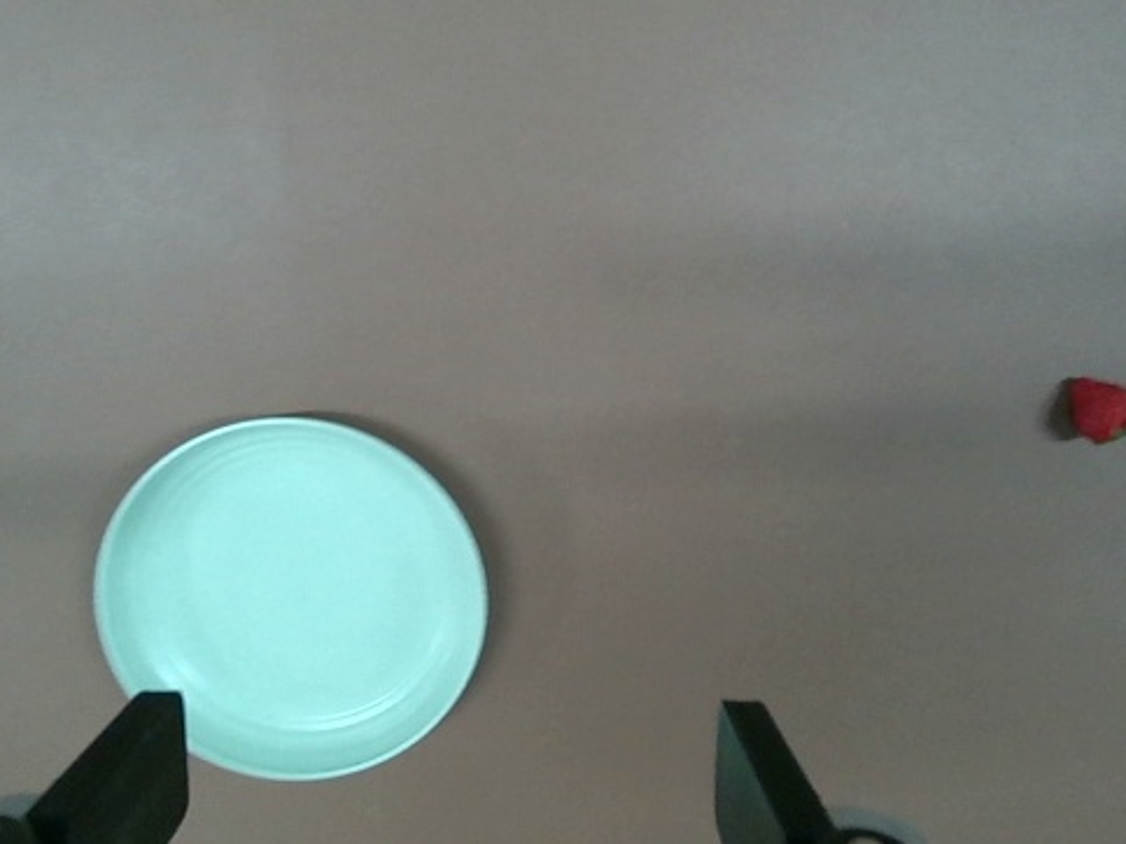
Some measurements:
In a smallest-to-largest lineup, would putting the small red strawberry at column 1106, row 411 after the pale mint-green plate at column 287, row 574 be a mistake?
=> Yes.
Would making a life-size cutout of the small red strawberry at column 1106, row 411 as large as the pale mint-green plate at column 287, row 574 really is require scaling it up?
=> Yes.
